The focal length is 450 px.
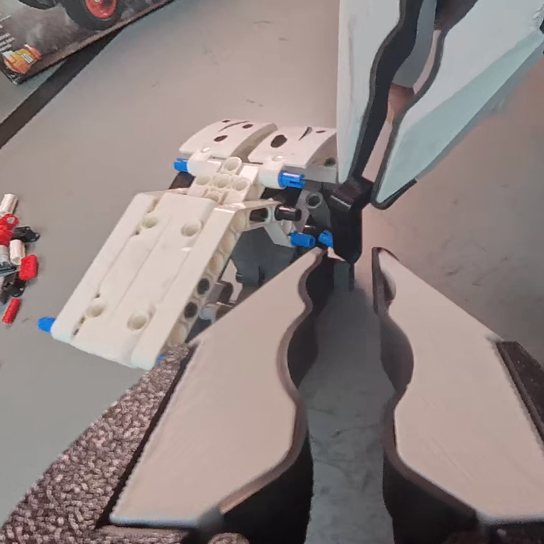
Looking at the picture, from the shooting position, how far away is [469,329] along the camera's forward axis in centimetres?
9.3

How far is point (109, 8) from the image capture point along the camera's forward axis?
456 millimetres

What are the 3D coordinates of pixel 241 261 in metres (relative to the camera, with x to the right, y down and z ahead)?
(-0.009, -0.003, 0.172)

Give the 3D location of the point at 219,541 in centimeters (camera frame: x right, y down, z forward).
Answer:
(-0.6, 3.6, 6.0)

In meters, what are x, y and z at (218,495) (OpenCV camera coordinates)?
(-0.007, 0.033, 0.067)

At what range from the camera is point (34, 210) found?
34.9 centimetres

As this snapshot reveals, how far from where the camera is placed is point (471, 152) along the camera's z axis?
0.785 feet

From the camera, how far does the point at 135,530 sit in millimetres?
65

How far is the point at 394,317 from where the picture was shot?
0.329 feet

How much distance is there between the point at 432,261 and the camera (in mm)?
210

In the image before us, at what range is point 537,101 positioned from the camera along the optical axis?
24.2 cm

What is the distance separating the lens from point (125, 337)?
136mm

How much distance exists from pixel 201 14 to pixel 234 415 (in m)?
0.442

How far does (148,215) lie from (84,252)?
0.164 metres
